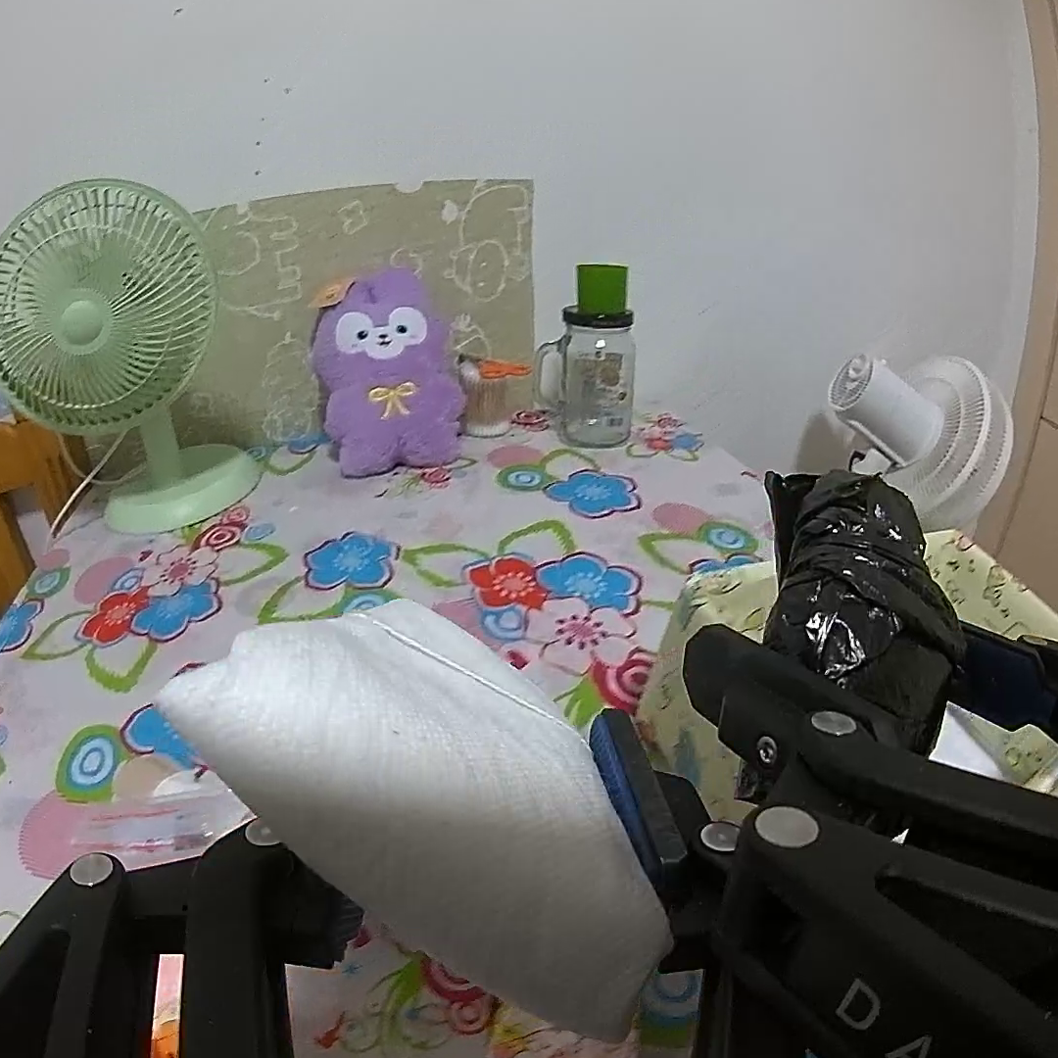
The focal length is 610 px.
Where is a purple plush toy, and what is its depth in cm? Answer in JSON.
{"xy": [382, 354], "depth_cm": 55.2}
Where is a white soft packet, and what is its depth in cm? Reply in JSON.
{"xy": [414, 769], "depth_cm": 7.5}
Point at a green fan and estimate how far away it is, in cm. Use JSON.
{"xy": [99, 283], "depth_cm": 34.6}
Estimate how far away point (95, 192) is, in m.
0.317
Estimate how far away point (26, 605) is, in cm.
40.8
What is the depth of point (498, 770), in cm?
8.0
